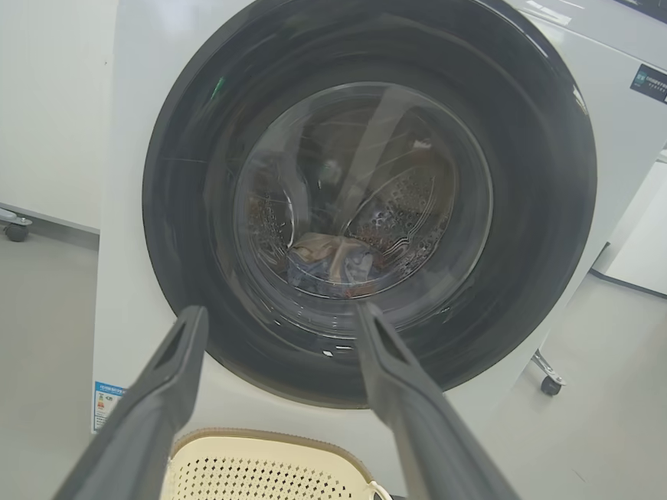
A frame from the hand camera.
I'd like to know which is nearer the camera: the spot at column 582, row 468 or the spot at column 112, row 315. That's the spot at column 112, row 315.
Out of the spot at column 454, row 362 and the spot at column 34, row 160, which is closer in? The spot at column 454, row 362, it seems.
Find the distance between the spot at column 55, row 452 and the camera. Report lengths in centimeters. About 46.3cm.
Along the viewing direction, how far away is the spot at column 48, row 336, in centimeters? 62.1cm.
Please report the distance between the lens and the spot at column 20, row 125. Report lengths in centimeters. Maybe 73.7cm.
